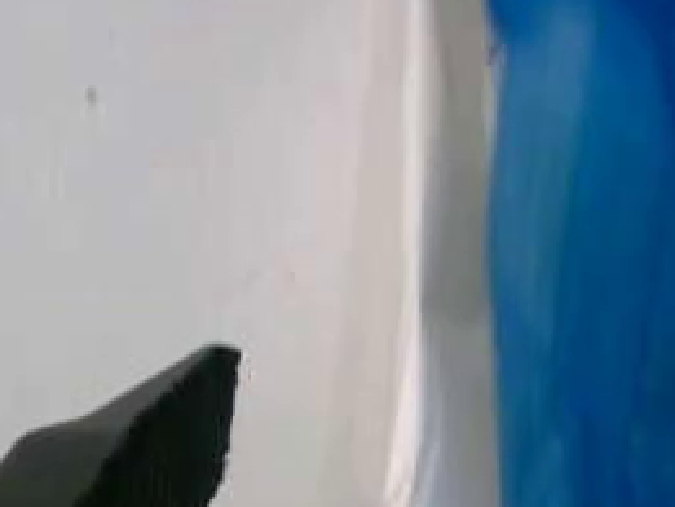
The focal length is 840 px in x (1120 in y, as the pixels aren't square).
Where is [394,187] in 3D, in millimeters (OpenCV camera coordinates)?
(17, -14, 251)

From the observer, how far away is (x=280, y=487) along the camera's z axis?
0.806 ft

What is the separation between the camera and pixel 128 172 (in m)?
0.238

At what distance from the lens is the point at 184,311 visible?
24.2cm

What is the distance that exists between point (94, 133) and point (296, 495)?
3.61 inches

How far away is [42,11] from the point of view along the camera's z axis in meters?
0.235

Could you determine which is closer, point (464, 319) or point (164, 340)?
point (464, 319)

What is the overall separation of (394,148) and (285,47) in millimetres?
37

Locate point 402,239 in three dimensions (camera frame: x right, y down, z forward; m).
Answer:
(0.020, -0.003, 0.250)

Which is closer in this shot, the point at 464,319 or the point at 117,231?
the point at 464,319

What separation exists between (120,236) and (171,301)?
0.060 ft

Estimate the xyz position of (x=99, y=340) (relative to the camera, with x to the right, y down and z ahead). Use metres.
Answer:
(-0.063, 0.018, 0.238)

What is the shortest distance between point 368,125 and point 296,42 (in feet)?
0.085

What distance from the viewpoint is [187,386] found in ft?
0.368

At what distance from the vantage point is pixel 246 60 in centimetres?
24.3

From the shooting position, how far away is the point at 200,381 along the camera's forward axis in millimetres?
116

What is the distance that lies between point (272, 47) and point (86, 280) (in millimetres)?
69

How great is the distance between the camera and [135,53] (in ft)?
0.783

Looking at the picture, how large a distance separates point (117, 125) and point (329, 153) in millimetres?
56

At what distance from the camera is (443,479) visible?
0.570 ft
